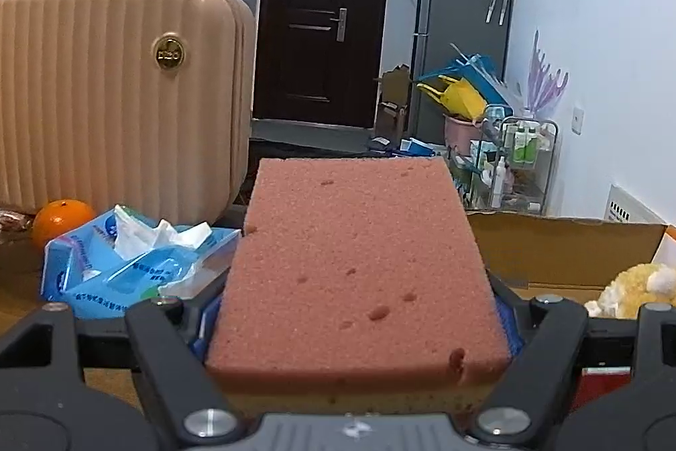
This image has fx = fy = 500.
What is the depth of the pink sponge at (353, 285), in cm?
12.3
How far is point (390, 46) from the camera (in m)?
4.64
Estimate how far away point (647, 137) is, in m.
1.25
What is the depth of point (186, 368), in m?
0.07
